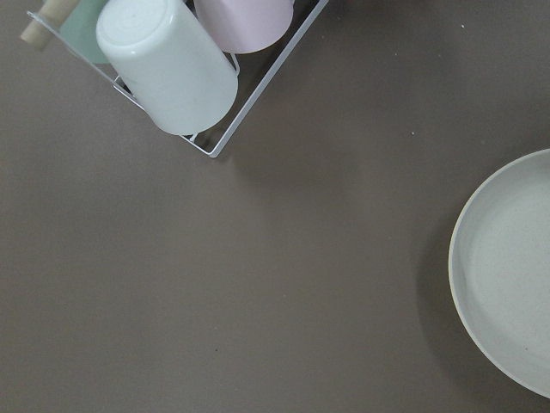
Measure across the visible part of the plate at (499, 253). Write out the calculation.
Physical size ≈ 15.3 cm
Edge pixels: (499, 170), (499, 367)
Size in the image = 367 - 170 = 197 px
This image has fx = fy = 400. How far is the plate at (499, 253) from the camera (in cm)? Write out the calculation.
Depth = focal length · physical size / size in the image = 400 · 15.3 / 197 = 31.1 cm
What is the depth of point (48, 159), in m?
0.419
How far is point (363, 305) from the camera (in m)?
0.351
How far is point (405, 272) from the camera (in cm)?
34.9
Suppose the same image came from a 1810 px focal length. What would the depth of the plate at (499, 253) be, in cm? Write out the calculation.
Depth = focal length · physical size / size in the image = 1810 · 15.3 / 197 = 140.6 cm
